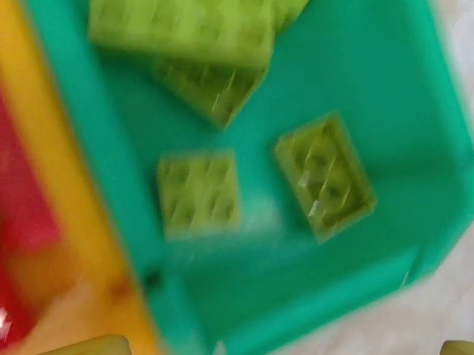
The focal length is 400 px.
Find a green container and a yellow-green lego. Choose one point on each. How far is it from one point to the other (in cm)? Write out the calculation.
Green container: pixel (234, 296), depth: about 17.6 cm
Yellow-green lego: pixel (316, 157), depth: about 18.2 cm
Gap across the image: about 7.1 cm
Depth gap = 18.2 - 17.6 = 0.6 cm
Distance = sqrt(gap across the image^2 + depth gap^2) = sqrt(7.1^2 + 0.6^2) = 7.1 cm
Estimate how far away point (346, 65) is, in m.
0.176
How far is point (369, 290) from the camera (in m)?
0.174
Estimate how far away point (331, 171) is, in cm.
18.5
